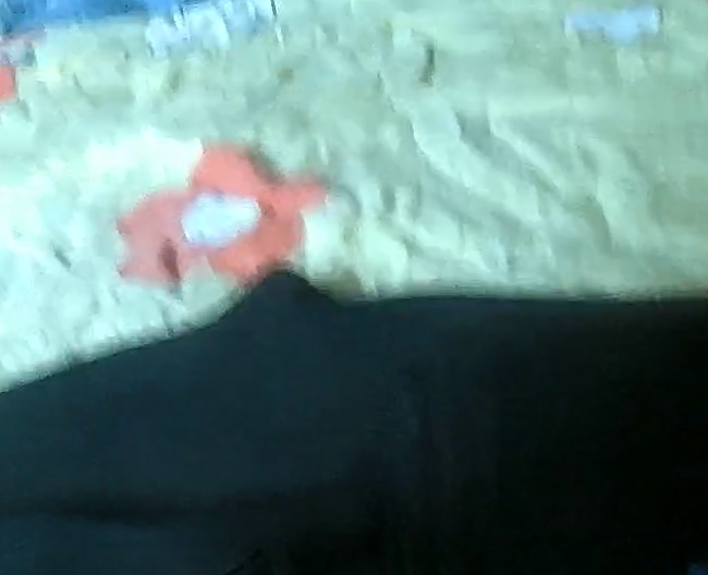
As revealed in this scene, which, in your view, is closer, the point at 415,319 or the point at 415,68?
the point at 415,319

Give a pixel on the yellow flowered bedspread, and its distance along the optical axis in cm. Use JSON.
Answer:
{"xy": [498, 134], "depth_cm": 35.6}

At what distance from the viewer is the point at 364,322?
0.225 meters

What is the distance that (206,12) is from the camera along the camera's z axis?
0.623 meters

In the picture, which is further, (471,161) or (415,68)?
(415,68)

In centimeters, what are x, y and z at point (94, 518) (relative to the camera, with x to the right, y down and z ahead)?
(-6.3, 5.3, 18.1)

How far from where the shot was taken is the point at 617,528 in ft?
0.526

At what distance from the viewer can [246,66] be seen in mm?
484

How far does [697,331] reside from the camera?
0.198 metres

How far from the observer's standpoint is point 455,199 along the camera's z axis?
0.316 metres

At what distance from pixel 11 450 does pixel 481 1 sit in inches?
17.31

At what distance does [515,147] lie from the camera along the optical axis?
0.345 metres

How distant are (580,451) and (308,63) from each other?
349 millimetres

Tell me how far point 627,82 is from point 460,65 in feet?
0.305

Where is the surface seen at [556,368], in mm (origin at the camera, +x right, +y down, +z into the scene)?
(50, 20, 196)

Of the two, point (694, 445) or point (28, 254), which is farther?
point (28, 254)

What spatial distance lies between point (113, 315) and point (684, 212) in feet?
0.698

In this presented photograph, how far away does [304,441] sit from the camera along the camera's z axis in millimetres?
191
